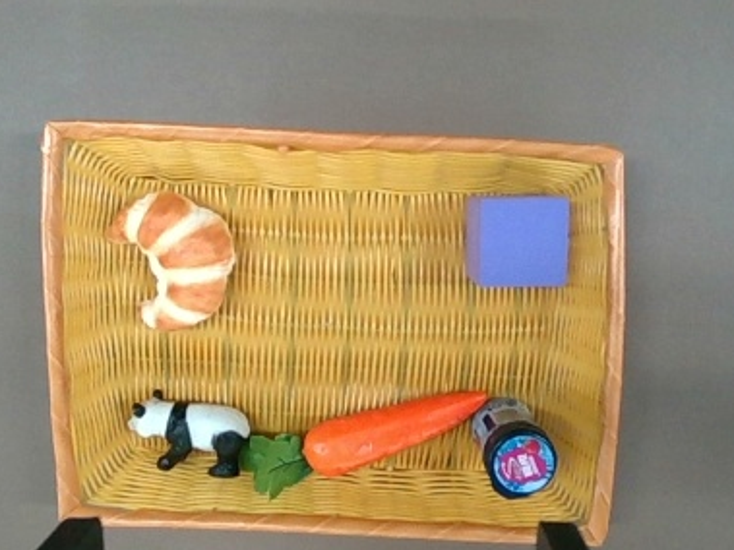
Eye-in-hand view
If I'm looking through this camera, how far away is the point at (703, 287), in m? Format: JSON
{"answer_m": 0.586}

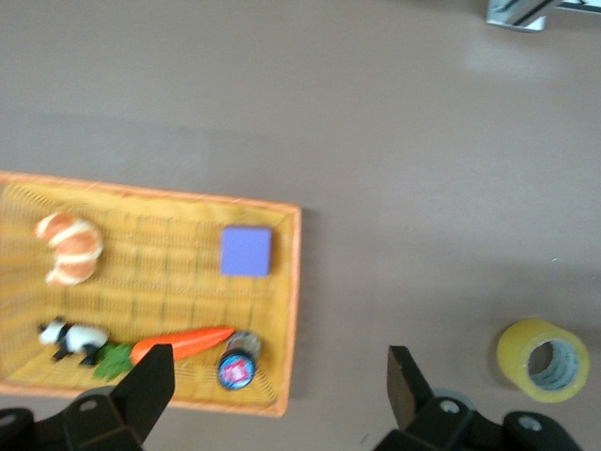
If I'm looking through this camera, how far away is the point at (33, 143), in m? Format: JSON
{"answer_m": 0.509}

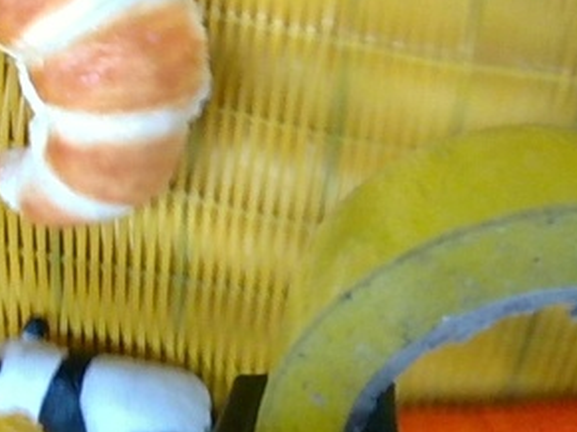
If I'm looking through this camera, how far away is the point at (526, 226), in m? Format: JSON
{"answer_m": 0.117}

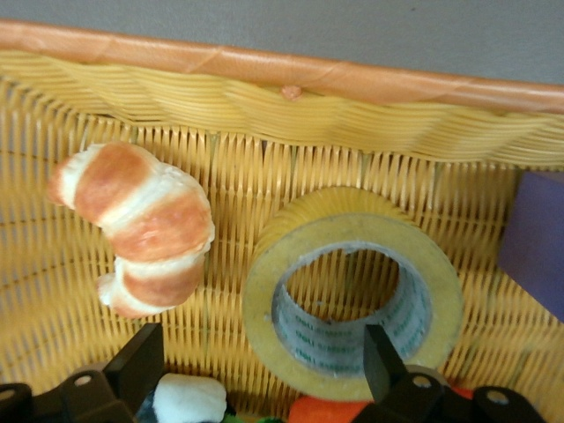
If I'm looking through this camera, how far away is the point at (474, 297), in m? Format: JSON
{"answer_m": 0.222}

